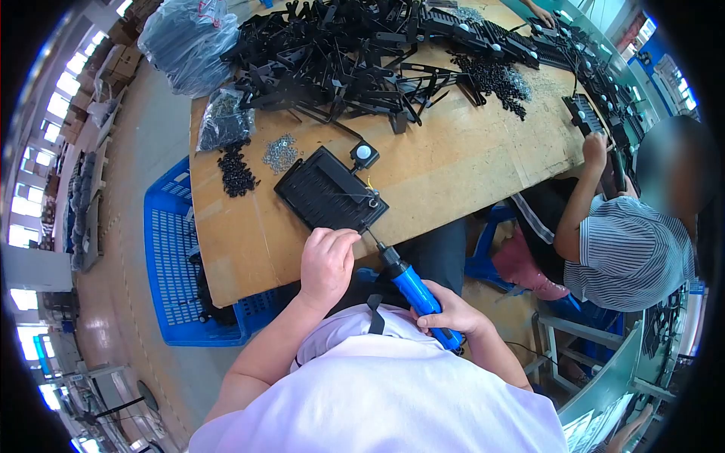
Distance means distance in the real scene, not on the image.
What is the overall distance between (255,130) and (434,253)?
481 mm

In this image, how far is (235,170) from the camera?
1.504ft

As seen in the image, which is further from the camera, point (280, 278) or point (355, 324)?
point (280, 278)

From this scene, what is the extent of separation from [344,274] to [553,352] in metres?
1.407

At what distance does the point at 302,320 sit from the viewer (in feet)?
1.074

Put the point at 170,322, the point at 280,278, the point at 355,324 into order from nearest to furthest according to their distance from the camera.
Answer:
the point at 355,324 < the point at 280,278 < the point at 170,322

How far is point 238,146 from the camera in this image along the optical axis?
0.464 m

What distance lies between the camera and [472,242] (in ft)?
3.359

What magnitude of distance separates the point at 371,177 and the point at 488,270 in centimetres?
81.8

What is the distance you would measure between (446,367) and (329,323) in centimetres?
24.1

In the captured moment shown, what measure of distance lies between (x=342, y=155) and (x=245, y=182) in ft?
0.714

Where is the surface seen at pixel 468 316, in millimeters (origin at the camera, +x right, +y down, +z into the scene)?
(180, 143, 340)

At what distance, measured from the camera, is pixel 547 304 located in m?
0.930

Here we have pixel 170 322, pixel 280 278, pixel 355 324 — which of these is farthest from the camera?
pixel 170 322

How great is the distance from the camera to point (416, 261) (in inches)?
18.36

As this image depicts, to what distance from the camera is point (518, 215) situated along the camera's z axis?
621mm

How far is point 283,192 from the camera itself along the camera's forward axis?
0.424 metres

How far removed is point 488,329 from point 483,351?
49mm

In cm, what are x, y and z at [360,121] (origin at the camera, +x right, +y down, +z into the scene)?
(-0.1, -22.7, 44.4)

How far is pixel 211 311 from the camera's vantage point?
745 mm

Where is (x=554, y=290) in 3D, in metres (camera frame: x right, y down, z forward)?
(0.688, 0.213, 0.589)
